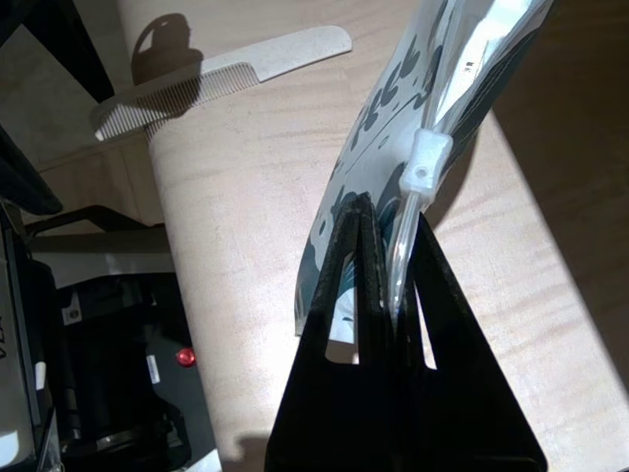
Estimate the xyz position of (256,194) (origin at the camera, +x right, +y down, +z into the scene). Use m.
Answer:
(-0.033, -0.024, 0.293)

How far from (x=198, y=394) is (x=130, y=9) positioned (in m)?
0.572

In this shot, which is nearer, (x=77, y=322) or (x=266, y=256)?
(x=266, y=256)

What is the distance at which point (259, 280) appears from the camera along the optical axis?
27.8cm

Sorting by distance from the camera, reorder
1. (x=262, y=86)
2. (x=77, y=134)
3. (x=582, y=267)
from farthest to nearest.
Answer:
(x=77, y=134) > (x=262, y=86) > (x=582, y=267)

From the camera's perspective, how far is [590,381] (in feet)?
0.846

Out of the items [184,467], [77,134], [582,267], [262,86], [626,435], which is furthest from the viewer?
[77,134]

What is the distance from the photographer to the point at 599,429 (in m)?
0.251

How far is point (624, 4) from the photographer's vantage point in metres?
0.337

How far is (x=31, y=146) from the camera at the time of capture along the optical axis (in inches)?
48.69

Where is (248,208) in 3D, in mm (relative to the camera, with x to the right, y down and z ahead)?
(-37, -16, 291)

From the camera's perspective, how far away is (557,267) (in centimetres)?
27.8

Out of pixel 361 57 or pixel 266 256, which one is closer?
pixel 266 256

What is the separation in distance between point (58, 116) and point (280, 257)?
46.68 inches

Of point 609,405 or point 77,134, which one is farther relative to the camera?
point 77,134

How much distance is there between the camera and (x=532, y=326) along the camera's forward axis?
0.878 ft

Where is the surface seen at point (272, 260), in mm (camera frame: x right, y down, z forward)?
(-23, 13, 281)

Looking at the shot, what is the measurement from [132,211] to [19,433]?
32.83 inches

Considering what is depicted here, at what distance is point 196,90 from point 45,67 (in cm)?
120.7

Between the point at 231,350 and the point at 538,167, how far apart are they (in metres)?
0.207

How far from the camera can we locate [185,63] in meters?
0.326

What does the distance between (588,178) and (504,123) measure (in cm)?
6.0

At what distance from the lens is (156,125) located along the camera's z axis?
0.316 m
